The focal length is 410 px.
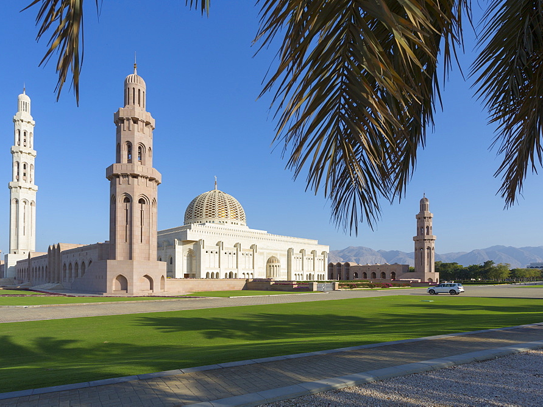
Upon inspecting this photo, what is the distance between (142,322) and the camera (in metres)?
14.1

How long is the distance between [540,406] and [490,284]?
70109 millimetres

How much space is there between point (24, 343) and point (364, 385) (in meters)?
8.87

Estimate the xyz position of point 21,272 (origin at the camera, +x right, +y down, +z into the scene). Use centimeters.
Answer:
(-4246, 1173, 6822)

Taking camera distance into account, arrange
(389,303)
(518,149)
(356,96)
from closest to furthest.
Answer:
(356,96) → (518,149) → (389,303)

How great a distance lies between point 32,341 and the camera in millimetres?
10348

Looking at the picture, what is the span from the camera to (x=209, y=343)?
9844 mm

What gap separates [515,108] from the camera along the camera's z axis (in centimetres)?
457

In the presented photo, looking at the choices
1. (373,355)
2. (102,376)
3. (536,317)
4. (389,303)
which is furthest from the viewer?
(389,303)

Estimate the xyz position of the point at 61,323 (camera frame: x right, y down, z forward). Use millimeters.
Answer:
(-7193, 4109, 13843)

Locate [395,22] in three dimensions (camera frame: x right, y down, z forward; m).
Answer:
(0.51, -0.75, 1.71)

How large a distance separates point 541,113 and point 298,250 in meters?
71.1

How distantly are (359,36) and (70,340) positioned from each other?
11002mm

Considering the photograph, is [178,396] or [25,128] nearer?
[178,396]

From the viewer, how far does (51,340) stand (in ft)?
34.5

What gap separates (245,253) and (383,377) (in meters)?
60.7

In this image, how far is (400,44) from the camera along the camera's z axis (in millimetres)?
1873

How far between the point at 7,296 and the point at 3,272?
183 feet

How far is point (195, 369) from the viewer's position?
5.89m

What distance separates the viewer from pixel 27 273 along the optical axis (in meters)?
65.7

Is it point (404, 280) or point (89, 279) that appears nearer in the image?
point (89, 279)

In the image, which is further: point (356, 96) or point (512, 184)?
point (512, 184)

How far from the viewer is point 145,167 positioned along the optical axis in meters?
35.6
